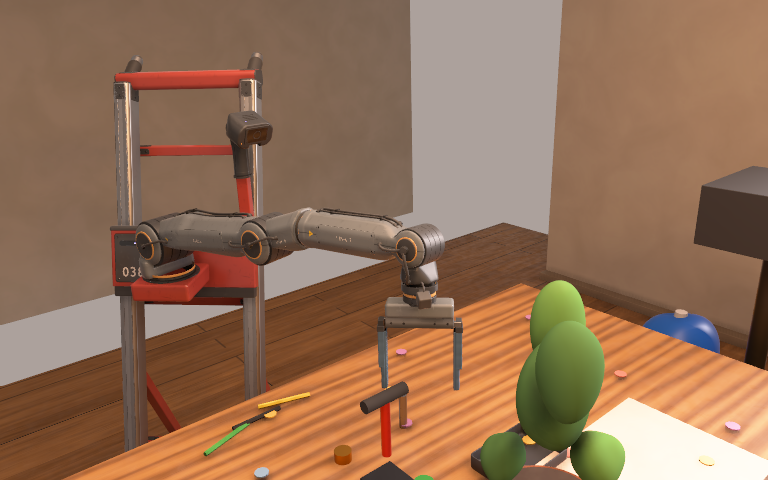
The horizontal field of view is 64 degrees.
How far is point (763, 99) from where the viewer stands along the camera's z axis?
2.948 metres

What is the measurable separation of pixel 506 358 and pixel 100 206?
3.152m

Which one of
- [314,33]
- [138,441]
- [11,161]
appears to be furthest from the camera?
[314,33]

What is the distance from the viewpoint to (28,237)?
3742 millimetres

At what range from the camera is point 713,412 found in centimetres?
150.1

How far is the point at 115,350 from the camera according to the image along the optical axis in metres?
3.414

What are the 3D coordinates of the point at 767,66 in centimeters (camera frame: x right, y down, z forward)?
(181.7, -82.2, 290.3)

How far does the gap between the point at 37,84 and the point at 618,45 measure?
335.2 centimetres

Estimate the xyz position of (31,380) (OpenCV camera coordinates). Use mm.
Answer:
(-1807, 720, 3141)

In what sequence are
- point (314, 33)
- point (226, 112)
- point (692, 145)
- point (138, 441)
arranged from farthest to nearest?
point (314, 33), point (226, 112), point (692, 145), point (138, 441)

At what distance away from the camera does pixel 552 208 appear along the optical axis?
405.1cm

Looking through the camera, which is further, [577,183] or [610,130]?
[577,183]

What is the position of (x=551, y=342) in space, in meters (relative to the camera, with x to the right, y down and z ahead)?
(0.212, 0.130, 0.777)

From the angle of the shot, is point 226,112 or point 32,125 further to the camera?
point 226,112

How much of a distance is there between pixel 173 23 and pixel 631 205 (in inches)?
122.01

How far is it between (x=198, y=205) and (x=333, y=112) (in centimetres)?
133.0

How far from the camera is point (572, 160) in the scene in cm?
384.8

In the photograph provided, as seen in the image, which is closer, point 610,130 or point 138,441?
point 138,441

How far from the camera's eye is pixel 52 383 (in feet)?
10.196

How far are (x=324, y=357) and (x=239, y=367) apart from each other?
0.445 metres

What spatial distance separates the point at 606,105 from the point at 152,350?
116.02 inches

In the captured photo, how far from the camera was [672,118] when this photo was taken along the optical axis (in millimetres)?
3305

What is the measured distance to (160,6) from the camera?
391.5cm
